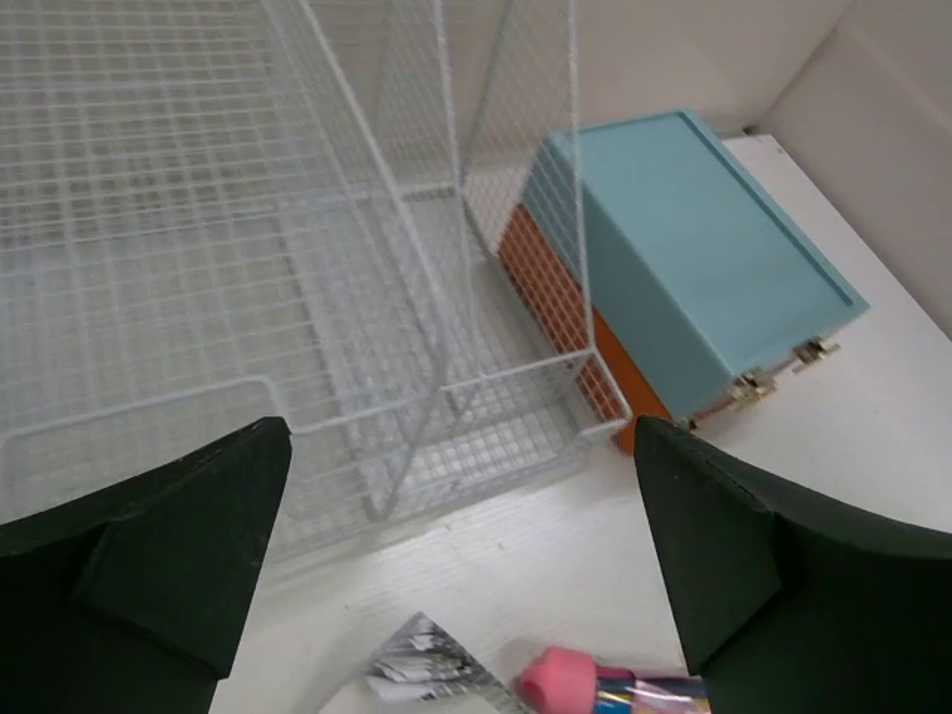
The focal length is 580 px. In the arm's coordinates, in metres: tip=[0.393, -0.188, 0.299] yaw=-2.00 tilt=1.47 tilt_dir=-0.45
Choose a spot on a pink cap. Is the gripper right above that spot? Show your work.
Pink cap: at (558, 677)
Going straight down, the gripper lands at: (372, 622)
Offset right in the image ≈ 0.116 m
Offset up in the image ≈ -0.034 m
Image right, in the arm's axes = (cos(yaw), sin(yaw)) = (cos(-2.00), sin(-2.00)) = (-0.416, -0.909)
Image up, in the arm's axes = (-sin(yaw), cos(yaw)) = (0.909, -0.416)
Move = offset right * image right + offset up * image up = 0.116 * (-0.416, -0.909) + (-0.034) * (0.909, -0.416) = (-0.079, -0.091) m
New position = tip + move = (0.393, -0.188) + (-0.079, -0.091) = (0.314, -0.279) m
Length of the move = sqrt((-0.079)^2 + (-0.091)^2) = 0.121 m
Lined up (within 0.02 m)? 0.121 >= 0.02, so no
